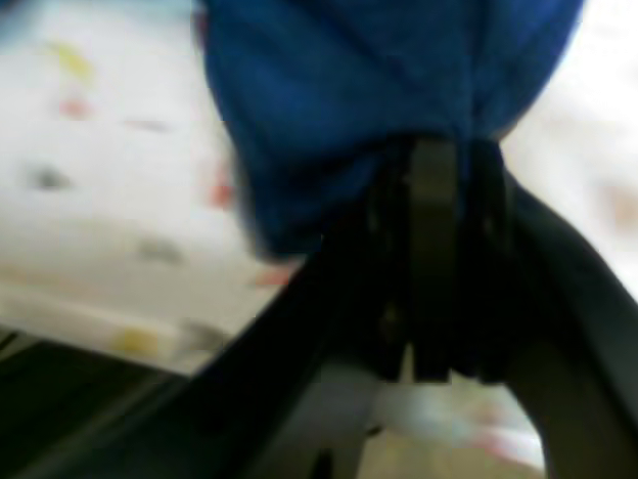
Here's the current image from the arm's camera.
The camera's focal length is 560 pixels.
What depth does the camera see the spot at (634, 151) at?
A) 2.5 inches B) 0.7 inches C) 4.5 inches D) 1.3 inches
C

which is nearer, the spot at (61, 366) or the spot at (510, 238)
A) the spot at (510, 238) B) the spot at (61, 366)
A

How far is the spot at (4, 241) located from the spot at (634, 151)?
A) 6.1 inches B) 1.3 inches C) 2.8 inches D) 13.1 inches
A

ok so the spot at (149, 358) and the spot at (501, 142), which one is further away from the camera in this shot
A) the spot at (149, 358) B) the spot at (501, 142)
A

Checking: how far is the spot at (79, 199) from my camera right now?
A) 6.1 inches B) 3.8 inches
A

Please give distance of the spot at (61, 366) from the spot at (149, 358).
A) 5.3 inches B) 2.9 inches
A

The spot at (510, 238) to the spot at (501, 142), how far?
A) 1.8 inches B) 3.8 inches
A

Has the spot at (4, 241) got more than 13 inches of space between it and the camera?
A) Yes B) No
B

